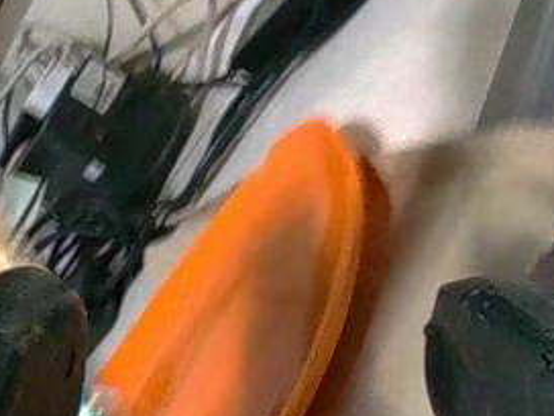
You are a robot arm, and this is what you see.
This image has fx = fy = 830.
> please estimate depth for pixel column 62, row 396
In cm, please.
8.7 cm
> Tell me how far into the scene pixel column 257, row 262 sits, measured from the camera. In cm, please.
32.6 cm
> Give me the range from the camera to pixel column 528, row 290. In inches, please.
3.7 in
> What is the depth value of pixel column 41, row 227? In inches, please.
28.5 in
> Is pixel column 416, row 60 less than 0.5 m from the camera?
Yes
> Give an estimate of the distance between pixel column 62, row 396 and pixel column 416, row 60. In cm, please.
30.6 cm
